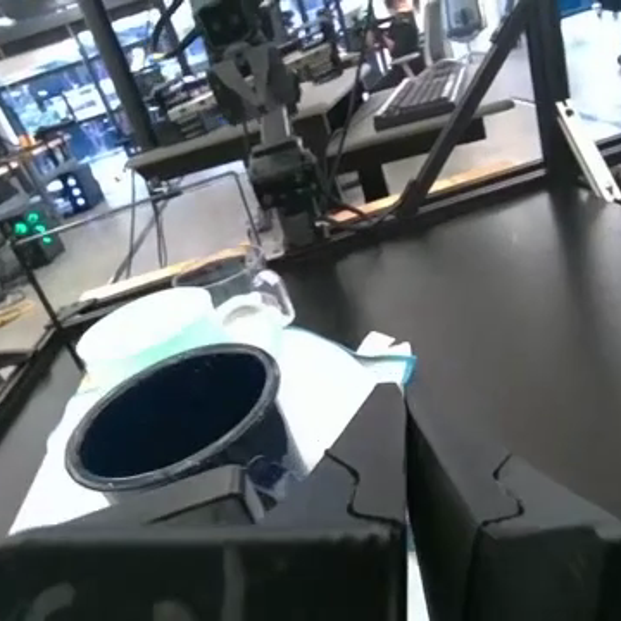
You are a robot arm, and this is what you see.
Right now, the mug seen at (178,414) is 0.22 metres from the gripper tips.
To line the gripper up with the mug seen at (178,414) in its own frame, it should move 0.10 metres to the left and 0.10 metres down.
